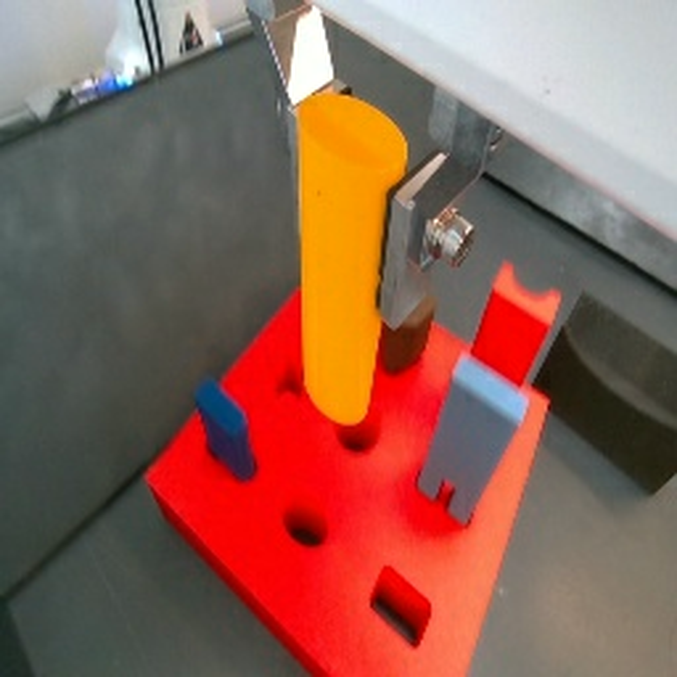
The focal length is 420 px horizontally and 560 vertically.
Seen from the camera, the blue block at [479, 427] lies at a depth of 0.231m.
Relative to the camera, the spot at pixel [419, 91] sits at a depth of 0.537m.
Of the pair the spot at pixel [165, 215] and the spot at pixel [548, 630], the one farther out is the spot at pixel [165, 215].
The straight-line distance between the blue block at [479, 427] and the spot at pixel [419, 91] is 0.416m.
